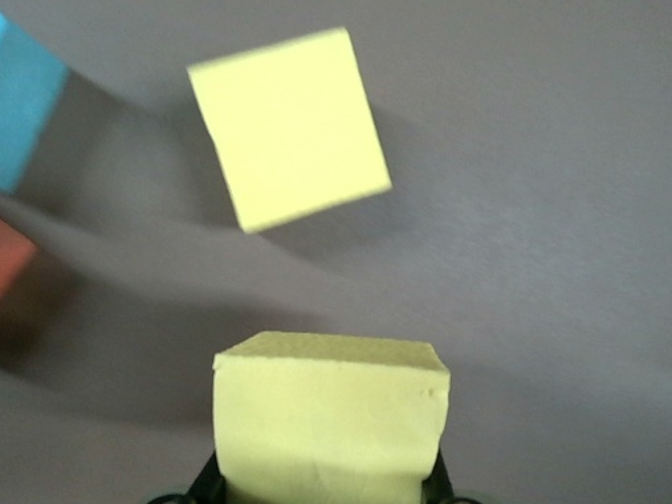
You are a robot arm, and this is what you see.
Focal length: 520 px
Work out how far the yellow block at x=285, y=108 is from the camera's viewpoint.
A: 18.5 centimetres B: 10.4 centimetres
-> A
3.3 centimetres wide hole, the yellow block at x=285, y=108 pass or not
A: No B: Yes
-> A
